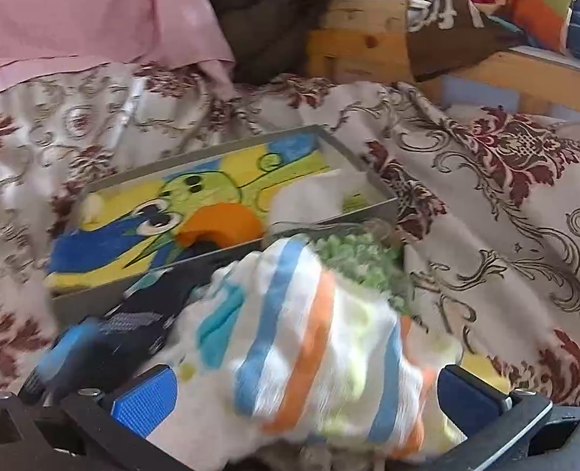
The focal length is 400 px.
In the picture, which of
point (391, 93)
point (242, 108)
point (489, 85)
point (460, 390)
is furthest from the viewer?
point (242, 108)

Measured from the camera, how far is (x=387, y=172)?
454mm

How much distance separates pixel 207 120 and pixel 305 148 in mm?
217

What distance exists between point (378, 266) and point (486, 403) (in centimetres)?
22.6

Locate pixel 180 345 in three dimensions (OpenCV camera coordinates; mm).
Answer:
(-66, 65, 231)

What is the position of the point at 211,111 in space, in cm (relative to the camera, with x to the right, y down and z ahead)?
(-14.3, -22.8, 70.9)

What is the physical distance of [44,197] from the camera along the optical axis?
48.2cm

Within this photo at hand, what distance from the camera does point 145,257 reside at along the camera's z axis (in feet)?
1.387

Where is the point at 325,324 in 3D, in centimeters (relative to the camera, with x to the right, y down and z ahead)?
(1.7, 4.2, 19.0)

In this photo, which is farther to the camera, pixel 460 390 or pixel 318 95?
pixel 318 95

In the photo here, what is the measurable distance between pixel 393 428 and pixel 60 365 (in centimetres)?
19.1

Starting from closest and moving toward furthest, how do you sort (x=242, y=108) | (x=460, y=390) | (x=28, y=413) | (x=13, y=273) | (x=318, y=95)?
1. (x=28, y=413)
2. (x=460, y=390)
3. (x=13, y=273)
4. (x=318, y=95)
5. (x=242, y=108)

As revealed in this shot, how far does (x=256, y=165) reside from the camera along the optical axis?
0.556 m

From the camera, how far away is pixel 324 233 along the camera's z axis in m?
0.345

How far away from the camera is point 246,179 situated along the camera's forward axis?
0.534m

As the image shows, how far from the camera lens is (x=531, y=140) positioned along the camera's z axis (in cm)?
38.2

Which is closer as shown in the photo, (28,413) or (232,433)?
(28,413)

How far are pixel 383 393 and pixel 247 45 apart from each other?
0.766 meters

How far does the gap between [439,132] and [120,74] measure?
548mm

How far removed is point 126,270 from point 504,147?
1.416 ft

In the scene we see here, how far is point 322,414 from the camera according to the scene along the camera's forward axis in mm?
168

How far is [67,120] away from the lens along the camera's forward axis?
58.0cm

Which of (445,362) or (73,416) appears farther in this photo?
(445,362)
